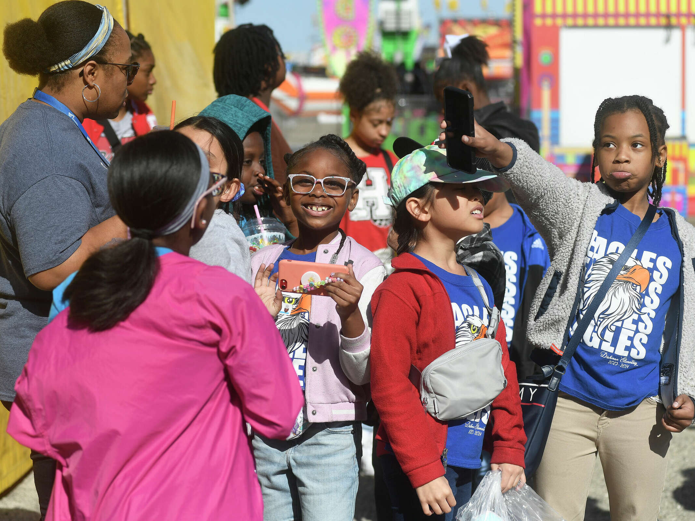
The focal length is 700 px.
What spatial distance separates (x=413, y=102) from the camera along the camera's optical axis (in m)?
15.7

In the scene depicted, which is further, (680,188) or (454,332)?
(680,188)

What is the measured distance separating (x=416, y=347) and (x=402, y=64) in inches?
857

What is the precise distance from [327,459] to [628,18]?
1474cm

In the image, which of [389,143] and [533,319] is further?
[389,143]

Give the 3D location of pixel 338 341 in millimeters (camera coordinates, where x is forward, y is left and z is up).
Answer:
(2370, 30, -272)

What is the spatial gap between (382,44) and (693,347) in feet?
85.6

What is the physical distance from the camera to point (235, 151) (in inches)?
93.0

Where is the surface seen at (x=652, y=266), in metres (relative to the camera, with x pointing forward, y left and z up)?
(2.52, -1.10, -0.02)

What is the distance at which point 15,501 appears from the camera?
373 cm

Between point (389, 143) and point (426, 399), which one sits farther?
point (389, 143)

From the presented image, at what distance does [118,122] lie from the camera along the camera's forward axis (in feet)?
14.6

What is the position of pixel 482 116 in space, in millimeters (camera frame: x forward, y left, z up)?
(3996, -766, 819)

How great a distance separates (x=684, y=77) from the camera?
14758mm

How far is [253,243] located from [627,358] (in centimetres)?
146

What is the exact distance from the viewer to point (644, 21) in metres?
14.6

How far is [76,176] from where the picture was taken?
209 centimetres

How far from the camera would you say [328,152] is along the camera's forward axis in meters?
2.54

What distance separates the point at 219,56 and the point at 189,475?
2.72 metres

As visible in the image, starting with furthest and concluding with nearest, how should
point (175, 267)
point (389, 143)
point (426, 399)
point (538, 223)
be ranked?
point (389, 143), point (538, 223), point (426, 399), point (175, 267)

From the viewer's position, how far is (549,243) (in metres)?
2.70

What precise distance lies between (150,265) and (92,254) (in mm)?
148

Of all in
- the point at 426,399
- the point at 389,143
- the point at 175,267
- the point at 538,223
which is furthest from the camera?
the point at 389,143
